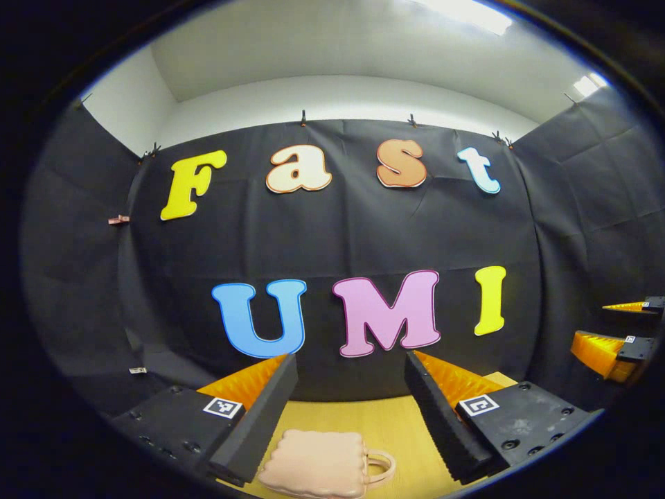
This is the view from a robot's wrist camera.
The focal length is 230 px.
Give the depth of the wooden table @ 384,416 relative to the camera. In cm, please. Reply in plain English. Relative to the camera, the wooden table @ 384,416 sits at a depth of 61.0 centimeters.
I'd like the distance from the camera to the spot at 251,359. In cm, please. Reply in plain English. The camera sees the spot at 251,359 at a depth of 67.6 centimeters.
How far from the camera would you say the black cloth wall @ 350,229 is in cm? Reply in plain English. The black cloth wall @ 350,229 appears at a camera distance of 72.7 centimeters.
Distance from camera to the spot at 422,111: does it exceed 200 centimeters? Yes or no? No
